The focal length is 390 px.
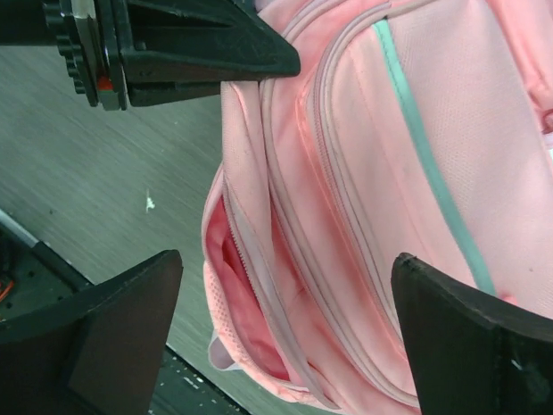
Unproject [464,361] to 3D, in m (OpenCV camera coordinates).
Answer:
(0.044, 0.036, 0.087)

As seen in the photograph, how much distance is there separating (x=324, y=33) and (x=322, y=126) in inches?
2.10

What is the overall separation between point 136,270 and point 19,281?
351 millimetres

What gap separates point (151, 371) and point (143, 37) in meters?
0.126

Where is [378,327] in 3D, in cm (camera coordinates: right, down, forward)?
(5.3, 6.2, 19.7)

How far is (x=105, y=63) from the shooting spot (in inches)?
6.21

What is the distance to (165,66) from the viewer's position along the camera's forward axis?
0.524 feet

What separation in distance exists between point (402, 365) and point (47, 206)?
372 mm

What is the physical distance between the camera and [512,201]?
220mm

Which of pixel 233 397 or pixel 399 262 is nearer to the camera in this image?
pixel 399 262

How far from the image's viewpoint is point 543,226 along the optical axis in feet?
0.740

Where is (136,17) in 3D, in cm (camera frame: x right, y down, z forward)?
(-5.6, -7.6, 15.7)

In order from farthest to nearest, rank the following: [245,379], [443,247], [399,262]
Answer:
[245,379]
[443,247]
[399,262]

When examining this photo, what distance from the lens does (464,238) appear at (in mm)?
212

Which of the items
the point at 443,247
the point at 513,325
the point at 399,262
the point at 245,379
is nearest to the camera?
the point at 513,325

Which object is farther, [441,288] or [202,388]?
[202,388]

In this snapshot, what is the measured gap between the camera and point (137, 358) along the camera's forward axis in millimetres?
111

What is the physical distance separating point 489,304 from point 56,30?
170mm

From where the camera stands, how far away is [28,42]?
0.528 ft

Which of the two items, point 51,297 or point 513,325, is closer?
point 513,325

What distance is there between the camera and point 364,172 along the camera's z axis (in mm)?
194

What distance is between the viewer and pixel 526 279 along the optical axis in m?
0.223

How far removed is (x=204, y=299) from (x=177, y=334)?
0.144 ft
